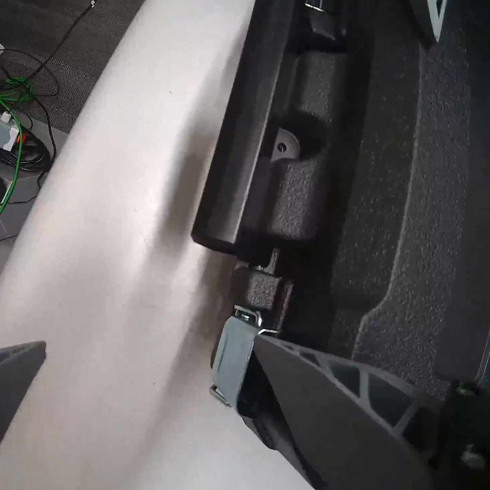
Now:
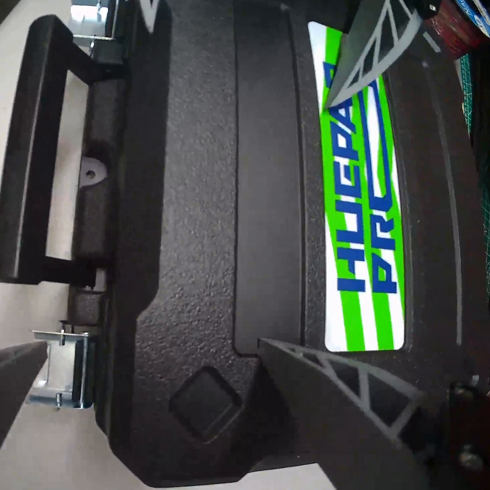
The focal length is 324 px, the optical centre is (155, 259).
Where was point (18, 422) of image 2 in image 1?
[185, 421]
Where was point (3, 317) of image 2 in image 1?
[174, 315]
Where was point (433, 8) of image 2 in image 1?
out of view
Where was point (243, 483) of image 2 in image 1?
hidden
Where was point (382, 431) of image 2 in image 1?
on the gripper
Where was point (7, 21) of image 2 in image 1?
out of view
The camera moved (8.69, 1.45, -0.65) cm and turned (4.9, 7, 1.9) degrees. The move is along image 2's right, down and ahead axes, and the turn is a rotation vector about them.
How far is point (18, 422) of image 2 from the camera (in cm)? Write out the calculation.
Same point in image 1: (185, 421)
Lens distortion: too large to triangulate
Depth by eye ≈ 19.8 cm
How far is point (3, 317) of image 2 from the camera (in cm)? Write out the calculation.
Same point in image 1: (174, 315)
Lens distortion: small
Without the rotation = (174, 315) rotated by (-4.9, -7, -1.9) degrees = (137, 344)
Parallax in x = 137 − 3 = 134 px
Pixels from centre = 137 − 155 = -18 px
Depth = (focal length × move right − pixels from centre × move ahead) / parallax = (324 × 8.69 − (-18) × (-0.65)) / 134 = (2815.56 − 11.7) / 134 = 2803.86 / 134 = 20.9 cm
